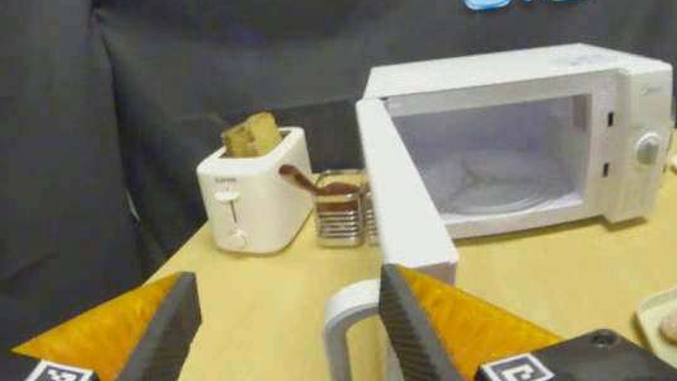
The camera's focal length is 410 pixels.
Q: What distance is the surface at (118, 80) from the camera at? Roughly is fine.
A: 88 centimetres
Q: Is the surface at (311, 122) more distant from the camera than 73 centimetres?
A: yes
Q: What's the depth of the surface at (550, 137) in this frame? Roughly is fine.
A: 65 centimetres
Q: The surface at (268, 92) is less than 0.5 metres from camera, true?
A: no
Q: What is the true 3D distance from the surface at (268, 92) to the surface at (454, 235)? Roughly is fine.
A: 56 centimetres
